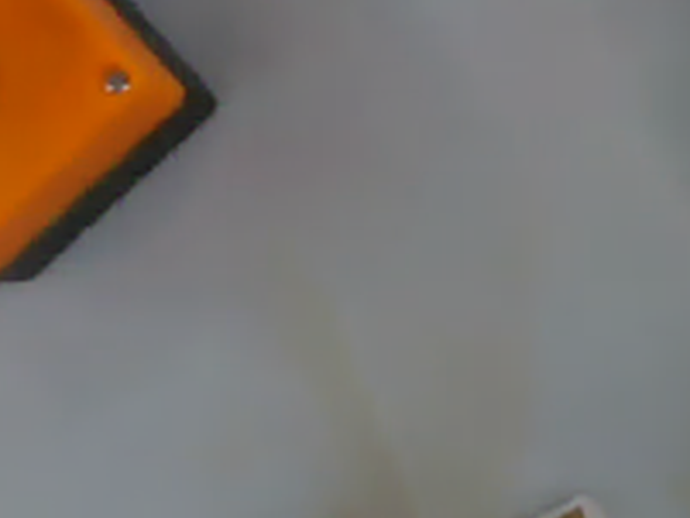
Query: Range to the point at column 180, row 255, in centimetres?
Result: 46.0 centimetres.
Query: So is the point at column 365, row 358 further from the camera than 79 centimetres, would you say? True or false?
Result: False.
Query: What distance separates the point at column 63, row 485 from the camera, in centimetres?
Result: 46.5 centimetres.
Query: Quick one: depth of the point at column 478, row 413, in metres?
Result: 0.445 metres.
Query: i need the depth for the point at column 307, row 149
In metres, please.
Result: 0.454 metres.
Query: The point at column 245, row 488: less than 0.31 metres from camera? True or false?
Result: False.
